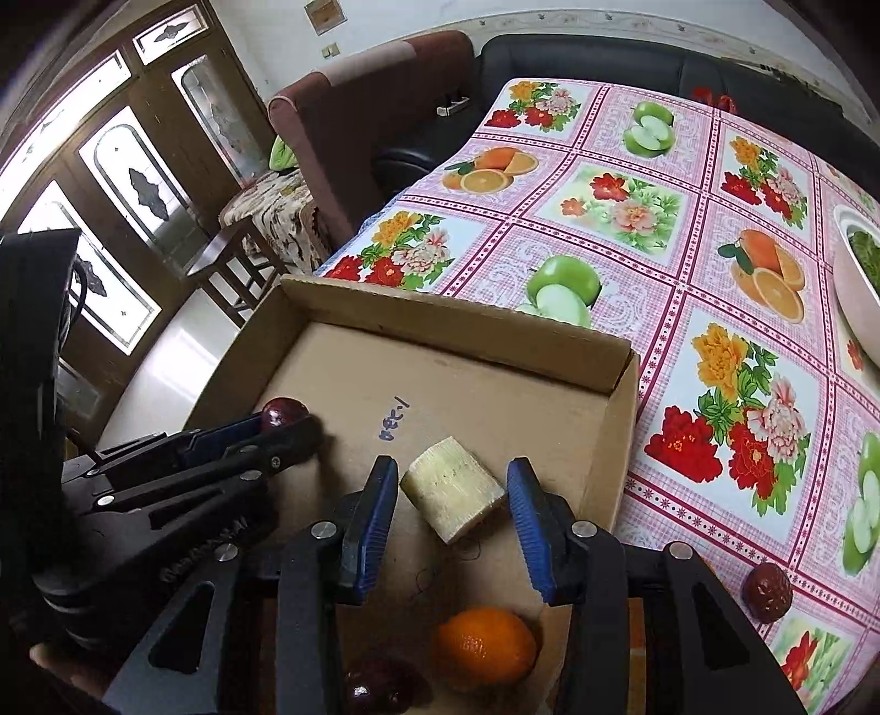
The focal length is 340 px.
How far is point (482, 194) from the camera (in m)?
0.244
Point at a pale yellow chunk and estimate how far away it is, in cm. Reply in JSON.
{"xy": [447, 485], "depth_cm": 11.6}
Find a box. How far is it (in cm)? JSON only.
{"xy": [511, 383], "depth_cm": 15.9}
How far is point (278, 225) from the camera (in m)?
1.407
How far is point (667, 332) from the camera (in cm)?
15.3
